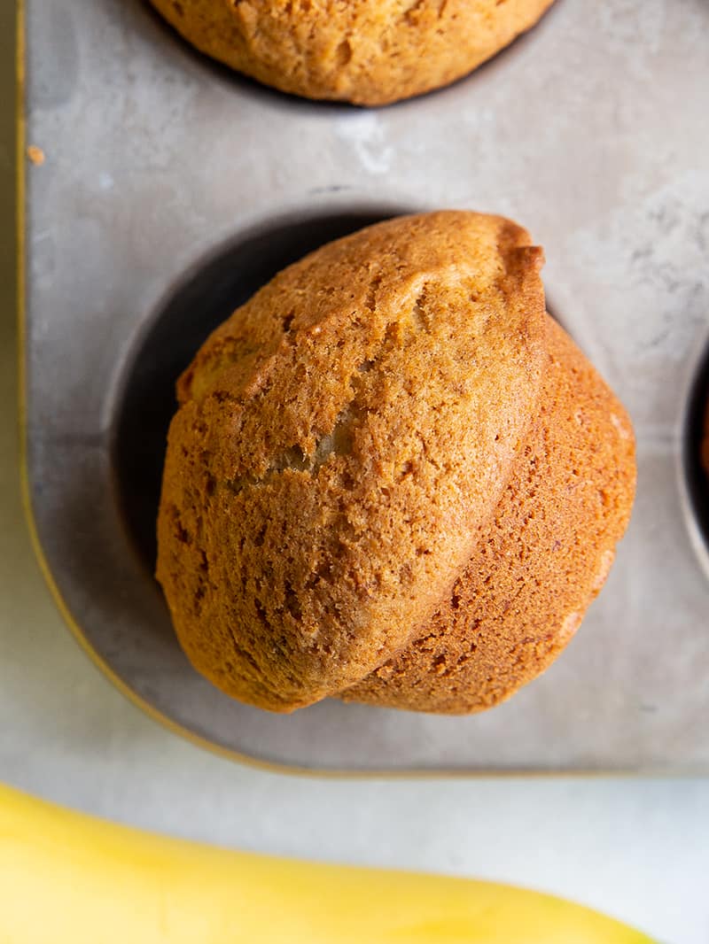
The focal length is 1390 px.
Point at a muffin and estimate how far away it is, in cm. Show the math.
Pixel: (392, 475)
Opposite edges: (267, 706), (524, 230)
Apparent size = √((524 − 267)² + (706 − 230)²) = 541 px
Actual size ≈ 7.3 cm
Distance from the camera = focal length × actual size / apparent size = 1390 × 7.3 / 541 = 18.8 cm
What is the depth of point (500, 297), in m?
0.189
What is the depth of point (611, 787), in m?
0.267
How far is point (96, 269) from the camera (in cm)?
22.0
